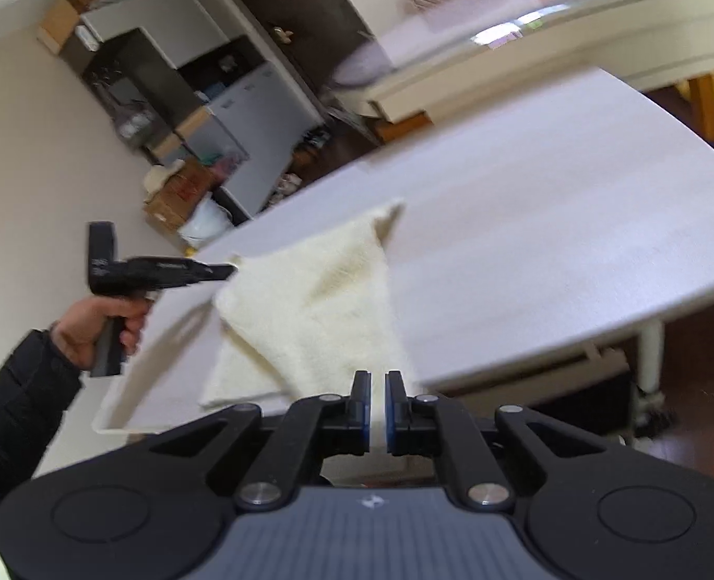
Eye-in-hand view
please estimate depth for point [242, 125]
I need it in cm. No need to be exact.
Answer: About 257 cm from the camera.
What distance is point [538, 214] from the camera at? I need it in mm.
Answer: Estimated at 270 mm.
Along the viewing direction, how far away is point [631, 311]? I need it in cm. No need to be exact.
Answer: It's roughly 18 cm from the lens.
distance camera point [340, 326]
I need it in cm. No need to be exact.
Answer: 32 cm.
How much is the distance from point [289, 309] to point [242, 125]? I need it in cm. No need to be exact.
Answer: Best guess: 263 cm.
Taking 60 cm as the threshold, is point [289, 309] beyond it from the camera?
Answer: Nope
